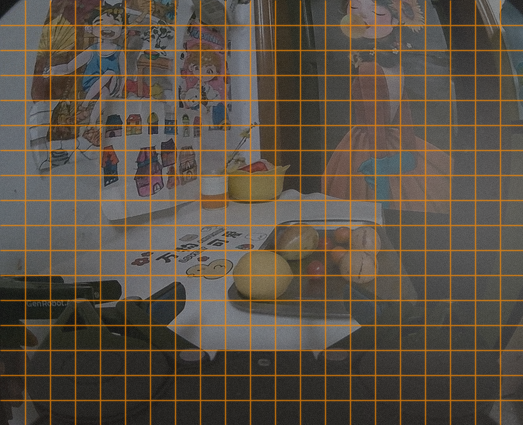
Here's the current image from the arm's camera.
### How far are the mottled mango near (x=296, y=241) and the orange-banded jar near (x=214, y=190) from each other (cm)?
38.8cm.

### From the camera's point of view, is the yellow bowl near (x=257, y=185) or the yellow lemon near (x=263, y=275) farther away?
The yellow bowl.

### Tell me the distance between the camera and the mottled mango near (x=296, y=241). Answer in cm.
34.0cm.

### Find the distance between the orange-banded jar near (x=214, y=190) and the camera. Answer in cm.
66.1cm.

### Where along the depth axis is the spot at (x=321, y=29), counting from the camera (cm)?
80.8cm.

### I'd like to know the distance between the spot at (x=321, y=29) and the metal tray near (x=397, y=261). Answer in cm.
106.4cm.

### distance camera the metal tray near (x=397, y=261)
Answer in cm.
28.6cm.

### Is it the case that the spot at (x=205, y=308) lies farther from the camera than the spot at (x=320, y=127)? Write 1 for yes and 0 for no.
0

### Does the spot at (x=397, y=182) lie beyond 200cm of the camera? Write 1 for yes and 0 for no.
0

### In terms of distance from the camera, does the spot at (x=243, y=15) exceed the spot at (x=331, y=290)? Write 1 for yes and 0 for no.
1

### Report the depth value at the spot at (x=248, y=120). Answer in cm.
86.2cm.

